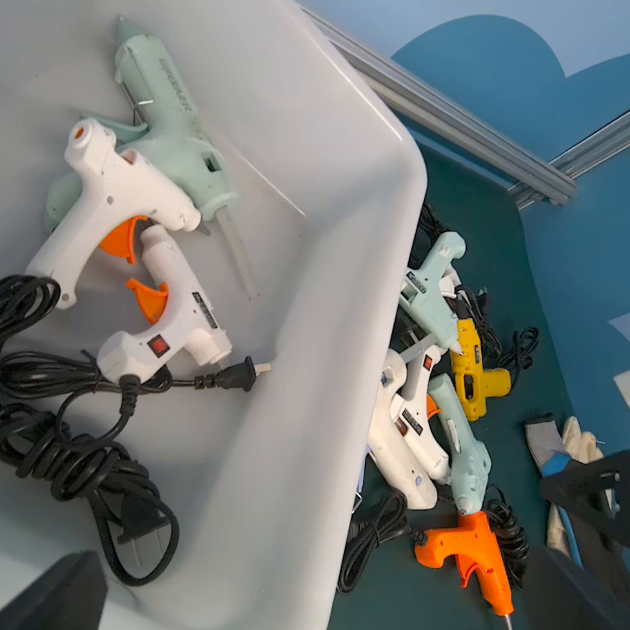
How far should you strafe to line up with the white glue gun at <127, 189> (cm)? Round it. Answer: left 12 cm
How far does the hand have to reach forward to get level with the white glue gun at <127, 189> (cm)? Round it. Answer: around 21 cm
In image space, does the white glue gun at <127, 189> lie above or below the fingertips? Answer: above
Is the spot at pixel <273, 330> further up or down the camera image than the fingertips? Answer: up
